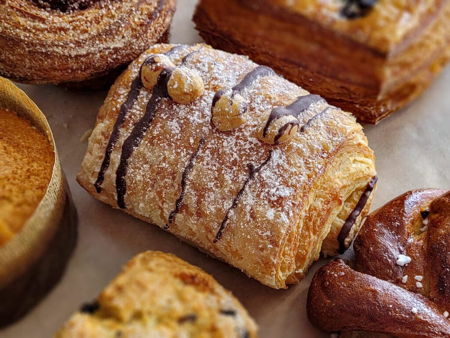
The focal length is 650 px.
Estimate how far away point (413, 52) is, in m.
0.136
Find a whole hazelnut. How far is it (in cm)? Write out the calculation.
Location: (277, 129)
Opposite edges: (256, 134), (299, 123)
Apparent span = √((299 - 256)² + (134 - 123)²) = 44 px
Physical span ≈ 1.5 cm
Distance = focal length · physical span / apparent span = 650 · 1.5 / 44 = 22.2 cm
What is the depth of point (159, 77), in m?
0.237
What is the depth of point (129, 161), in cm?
24.2
